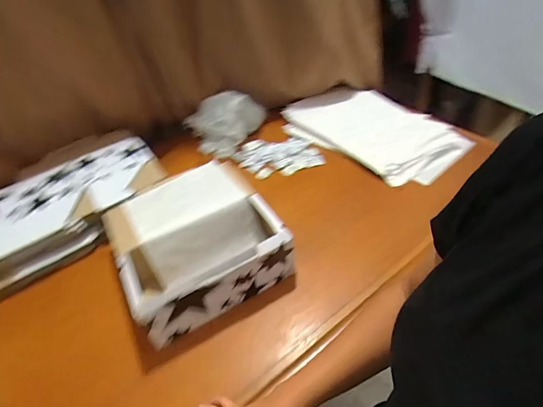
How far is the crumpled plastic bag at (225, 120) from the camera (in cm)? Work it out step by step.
Opposite edges: (250, 96), (200, 150)
Actual span ~ 20.4 cm
Span in the image = sqrt((250 - 200)**2 + (150 - 96)**2) = 74 px
Focal length ~ 360 px
Depth = focal length * actual span / span in the image = 360 * 20.4 / 74 = 99.2 cm
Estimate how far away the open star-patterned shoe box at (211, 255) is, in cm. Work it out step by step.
Opposite edges: (132, 317), (289, 230)
Actual span ~ 35.4 cm
Span in the image = sqrt((289 - 132)**2 + (317 - 230)**2) = 179 px
Depth = focal length * actual span / span in the image = 360 * 35.4 / 179 = 71.2 cm
